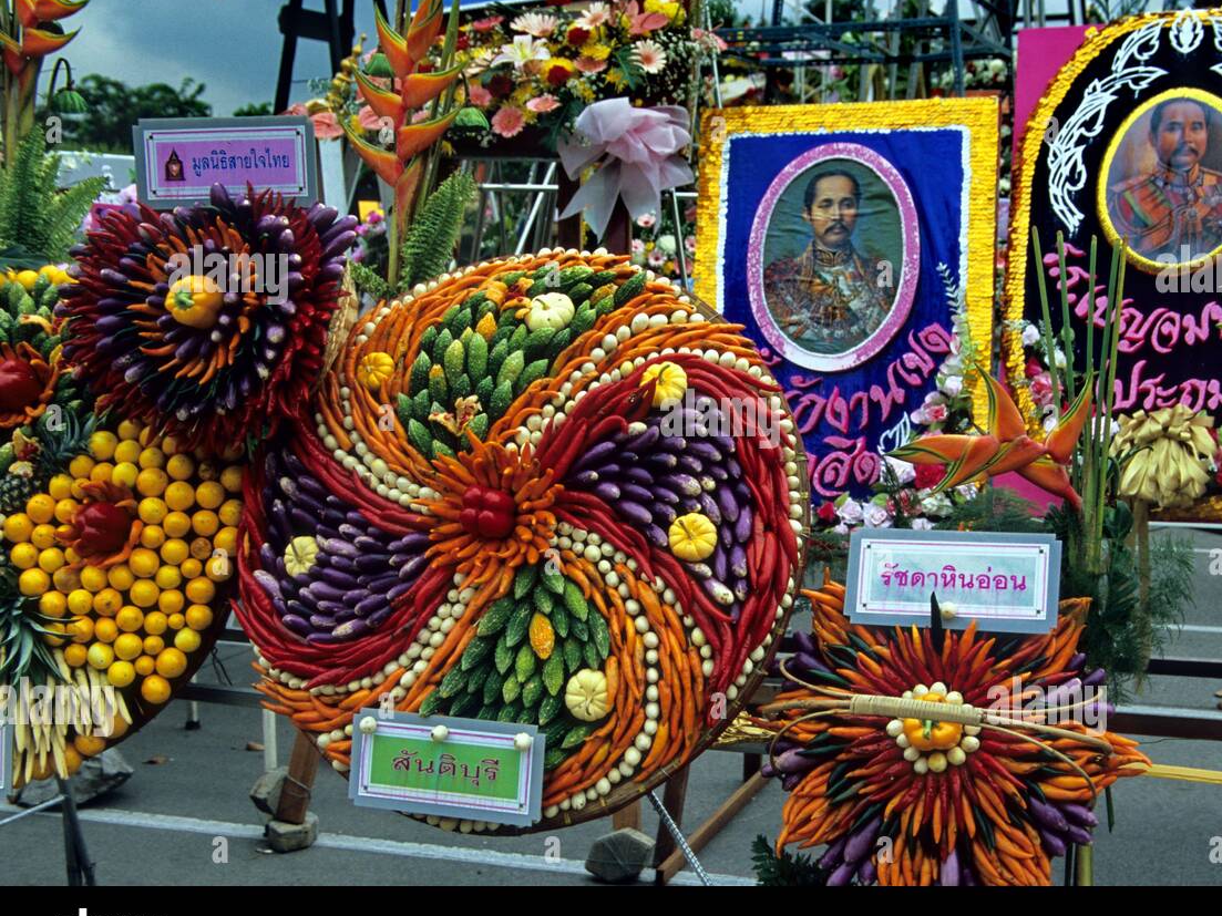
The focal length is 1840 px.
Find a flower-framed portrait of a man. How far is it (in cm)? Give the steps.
Position in the image: (853, 261)
Edge pixels: (848, 105), (859, 495)
Size in pixels = √((859 − 848)² + (495 − 105)²) = 390 px
Real size ≈ 103.9 cm
Depth = focal length × real size ÷ size in pixels = 1840 × 103.9 ÷ 390 = 490.2 cm
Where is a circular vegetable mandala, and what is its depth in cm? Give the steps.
Position in the image: (533, 522)
Edge pixels: (239, 613), (797, 449)
Size in pixels = √((797 − 239)² + (613 − 449)²) = 582 px
Real size ≈ 93.4 cm
Depth = focal length × real size ÷ size in pixels = 1840 × 93.4 ÷ 582 = 295.3 cm
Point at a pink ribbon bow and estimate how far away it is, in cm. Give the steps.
Position in the image: (625, 157)
Edge pixels: (561, 211), (686, 113)
Size in pixels = √((686 − 561)² + (211 − 113)²) = 159 px
Real size ≈ 35.7 cm
Depth = focal length × real size ÷ size in pixels = 1840 × 35.7 ÷ 159 = 413.1 cm
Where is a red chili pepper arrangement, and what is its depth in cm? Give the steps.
Position in the image: (941, 764)
Edge pixels: (777, 744), (1148, 761)
Size in pixels = √((1148 − 777)² + (761 − 744)²) = 371 px
Real size ≈ 58.5 cm
Depth = focal length × real size ÷ size in pixels = 1840 × 58.5 ÷ 371 = 290.1 cm
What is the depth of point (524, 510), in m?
2.949
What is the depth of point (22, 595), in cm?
312.8
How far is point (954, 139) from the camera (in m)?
4.860
